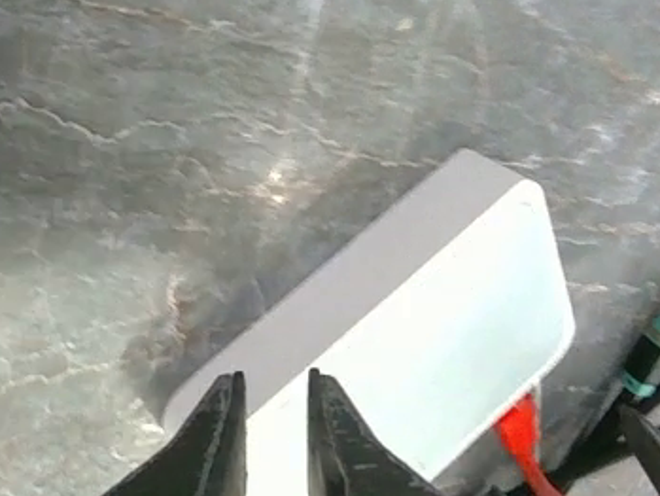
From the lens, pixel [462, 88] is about 198 mm away.
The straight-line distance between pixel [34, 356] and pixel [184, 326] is 33 mm.
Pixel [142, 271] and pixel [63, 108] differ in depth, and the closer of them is pixel [63, 108].
